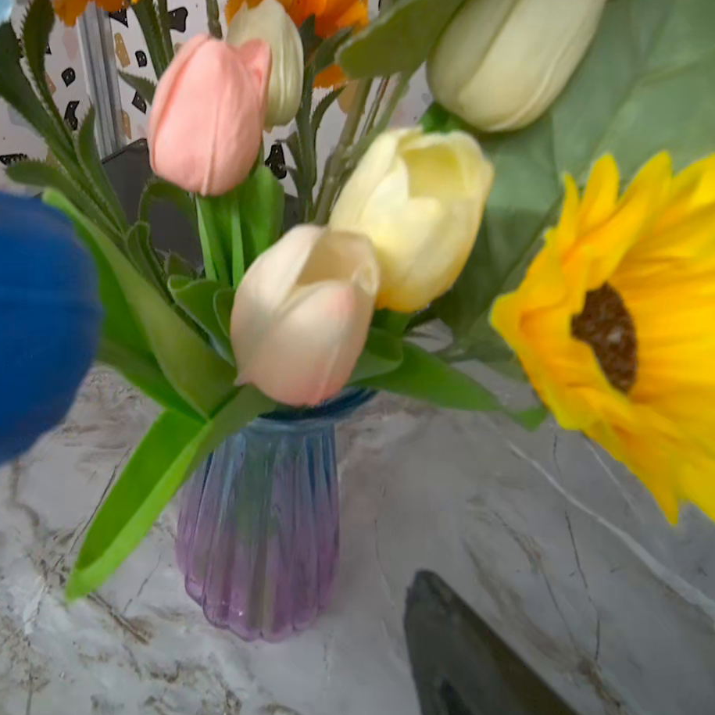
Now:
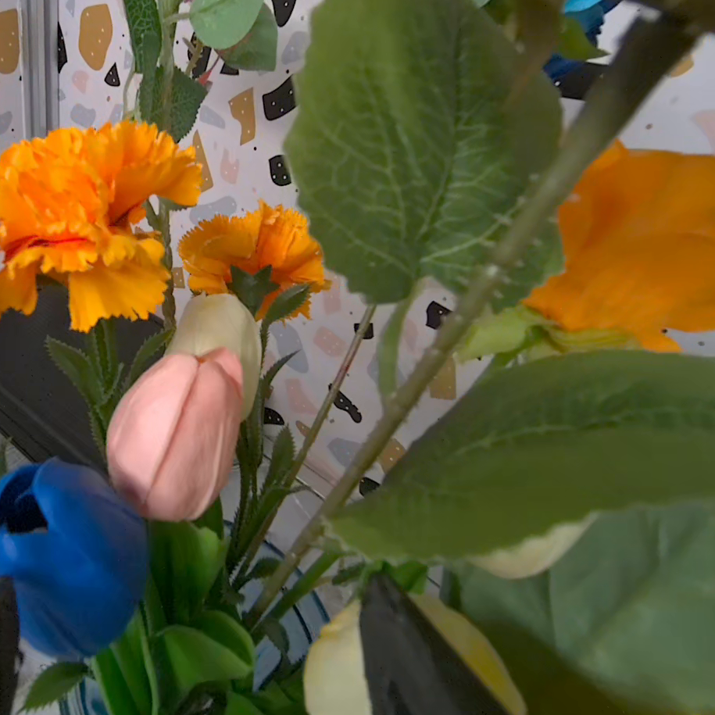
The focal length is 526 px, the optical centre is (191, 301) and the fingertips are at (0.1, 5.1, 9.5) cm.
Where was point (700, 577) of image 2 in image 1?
[674, 51]
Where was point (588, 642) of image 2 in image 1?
[585, 161]
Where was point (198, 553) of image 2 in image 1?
[257, 207]
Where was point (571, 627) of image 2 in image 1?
[571, 157]
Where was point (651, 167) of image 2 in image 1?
out of view
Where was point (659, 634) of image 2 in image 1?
[643, 120]
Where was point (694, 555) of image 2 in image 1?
[668, 35]
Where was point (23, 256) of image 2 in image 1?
out of view
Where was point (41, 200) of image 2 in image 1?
out of view
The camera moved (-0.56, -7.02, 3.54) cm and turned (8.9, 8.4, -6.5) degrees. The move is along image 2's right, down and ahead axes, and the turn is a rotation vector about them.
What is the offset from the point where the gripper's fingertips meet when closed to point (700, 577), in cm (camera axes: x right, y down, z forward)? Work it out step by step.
Match in image 1: (674, 51)
Lens distortion: small, but non-square pixels can throw off triangulation
Depth ≈ 10.1 cm
Right of the camera ≈ 9.8 cm
Down from the camera ≈ 5.0 cm
Offset = (right, down, depth) - fingertips = (9.8, 5.0, 10.1) - (0.1, 5.1, 9.5) = (9.7, -0.1, 0.6) cm
Between the fingers? no
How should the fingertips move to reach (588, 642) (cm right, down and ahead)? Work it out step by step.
Match in image 1: (585, 161)
Lens distortion: small, but non-square pixels can throw off triangulation
Depth ≈ 11.2 cm
Right of the camera ≈ 8.5 cm
Down from the camera ≈ 6.8 cm
Offset = (right, down, depth) - fingertips = (8.5, 6.8, 11.2) - (0.1, 5.1, 9.5) = (8.4, 1.7, 1.7) cm
Between the fingers? no
